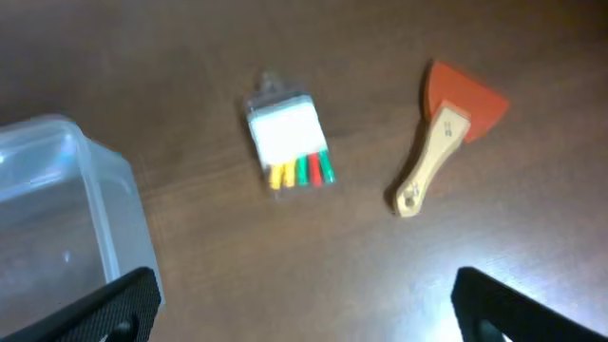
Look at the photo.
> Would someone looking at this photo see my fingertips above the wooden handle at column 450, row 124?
No
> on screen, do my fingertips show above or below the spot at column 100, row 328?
Above
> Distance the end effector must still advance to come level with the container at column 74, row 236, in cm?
19.0
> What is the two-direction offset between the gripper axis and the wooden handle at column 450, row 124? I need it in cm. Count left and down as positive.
(-16.0, 2.2)
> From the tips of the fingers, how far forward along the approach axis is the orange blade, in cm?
28.5
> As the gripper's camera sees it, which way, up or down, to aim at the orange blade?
up
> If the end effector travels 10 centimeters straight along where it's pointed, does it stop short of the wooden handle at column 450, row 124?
Yes
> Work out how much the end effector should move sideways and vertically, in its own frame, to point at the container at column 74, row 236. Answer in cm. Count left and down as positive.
(24.0, 12.6)
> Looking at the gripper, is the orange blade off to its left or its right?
right
